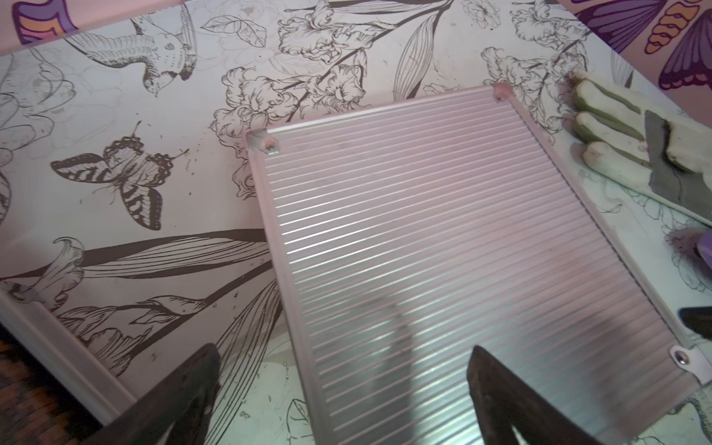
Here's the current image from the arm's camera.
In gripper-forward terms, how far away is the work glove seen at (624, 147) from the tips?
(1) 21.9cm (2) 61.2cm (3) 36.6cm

1

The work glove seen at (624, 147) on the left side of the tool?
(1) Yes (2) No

2

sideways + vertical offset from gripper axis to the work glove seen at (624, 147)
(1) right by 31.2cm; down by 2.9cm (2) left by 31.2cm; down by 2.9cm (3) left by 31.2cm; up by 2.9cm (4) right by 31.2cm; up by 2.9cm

4

